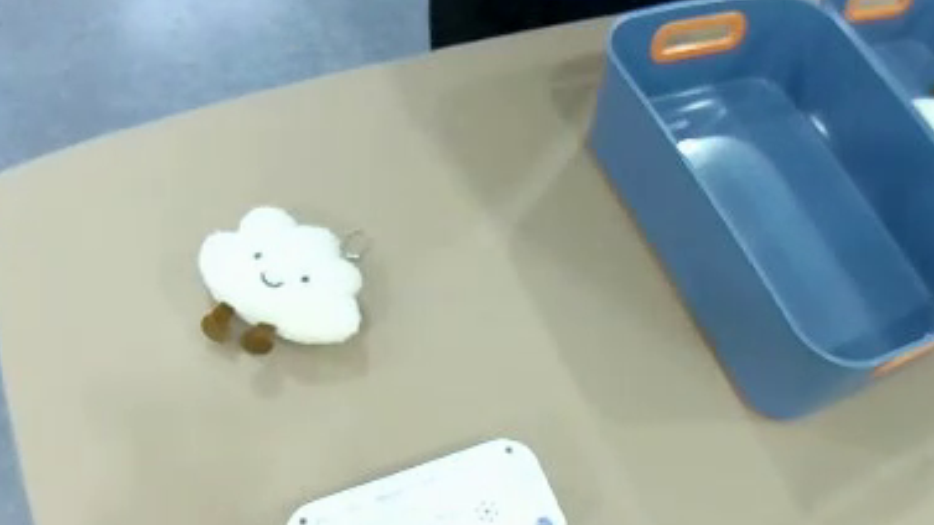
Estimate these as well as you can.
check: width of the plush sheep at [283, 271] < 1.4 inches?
no
